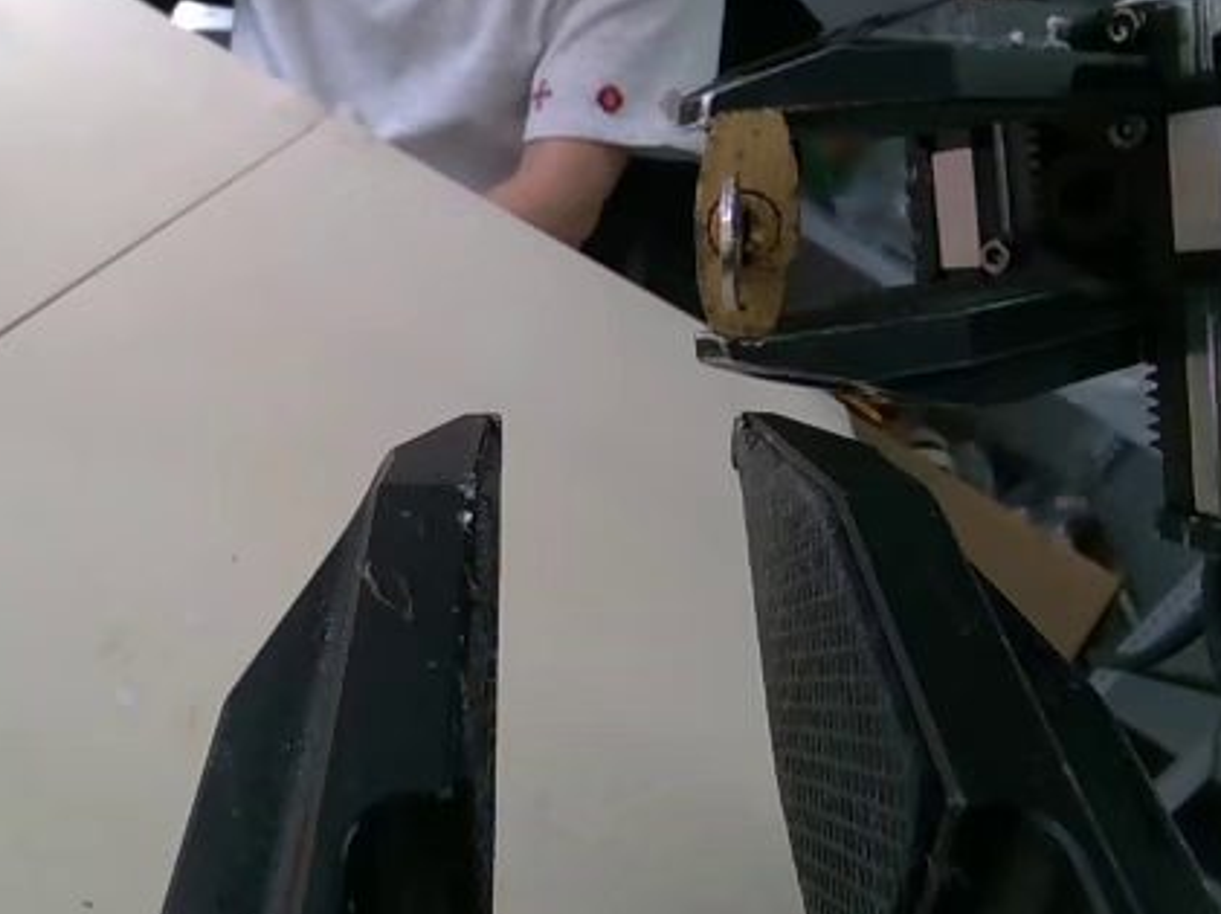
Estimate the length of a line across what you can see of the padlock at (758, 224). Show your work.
Actual size ≈ 1.1 cm
Edge pixels: (697, 224), (796, 224)
Apparent size = 796 - 697 = 99 px
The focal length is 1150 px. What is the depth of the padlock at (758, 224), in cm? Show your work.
Depth = focal length * actual size / apparent size = 1150 * 1.1 / 99 = 12.8 cm
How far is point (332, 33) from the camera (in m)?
0.888
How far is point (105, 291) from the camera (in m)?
0.420
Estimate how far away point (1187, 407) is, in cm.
15.4
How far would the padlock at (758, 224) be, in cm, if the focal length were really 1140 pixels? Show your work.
Depth = focal length * actual size / apparent size = 1140 * 1.1 / 99 = 12.7 cm
